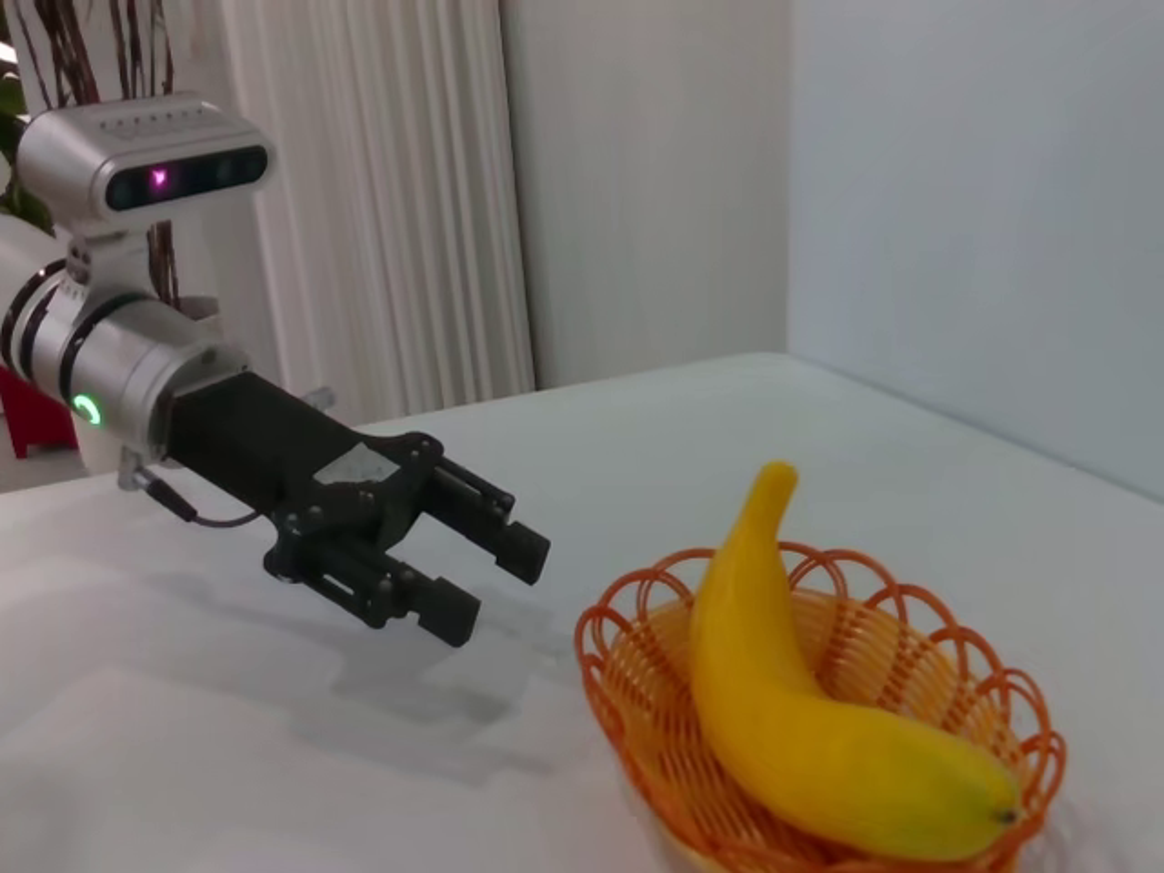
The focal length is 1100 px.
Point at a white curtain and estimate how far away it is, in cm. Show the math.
Pixel: (366, 202)
Edge pixels: (258, 215), (511, 190)
Apparent size = √((511 - 258)² + (215 - 190)²) = 254 px
True size ≈ 42.2 cm
Distance from the camera = focal length × true size / apparent size = 1100 × 42.2 / 254 = 182.8 cm
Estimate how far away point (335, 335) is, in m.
1.899
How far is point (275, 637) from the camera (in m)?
0.475
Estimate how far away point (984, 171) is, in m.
0.613
